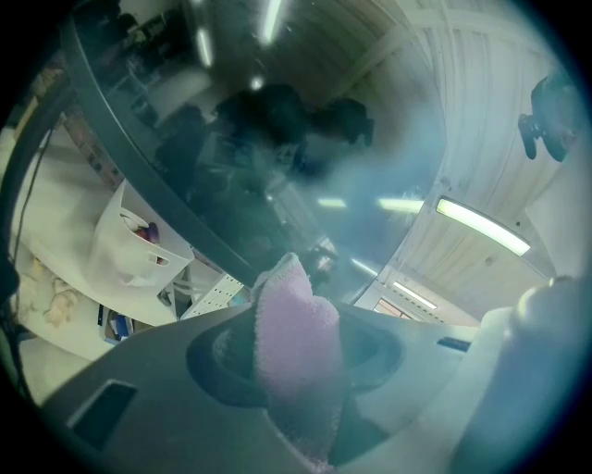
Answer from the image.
Work out how far the spot at (x=185, y=245) is from the camera's viewpoint.
0.44 metres.
Find the depth of the spot at (x=413, y=291).
3.01 metres.
Which is further off, the spot at (x=408, y=272) or the spot at (x=207, y=303)?
The spot at (x=408, y=272).
What's the z-distance of the spot at (x=400, y=305) from the camera?
3.29 metres.
In this picture, how far from the camera is the spot at (x=396, y=304)?
3.38 metres.
From this vantage point, how far off is the spot at (x=401, y=313)?
3.24 metres.
